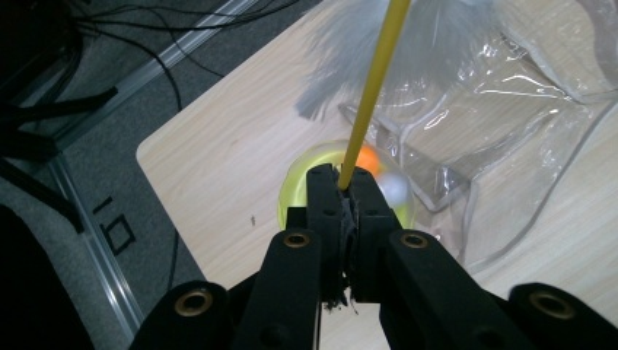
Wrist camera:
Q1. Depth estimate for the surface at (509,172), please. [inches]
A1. 16.8 inches

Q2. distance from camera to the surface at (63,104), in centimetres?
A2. 119.8 centimetres

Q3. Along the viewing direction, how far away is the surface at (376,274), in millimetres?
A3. 84 millimetres

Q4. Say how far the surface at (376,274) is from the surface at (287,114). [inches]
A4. 16.9 inches

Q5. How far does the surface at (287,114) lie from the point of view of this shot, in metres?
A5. 0.492 metres

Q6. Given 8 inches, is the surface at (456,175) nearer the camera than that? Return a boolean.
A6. false

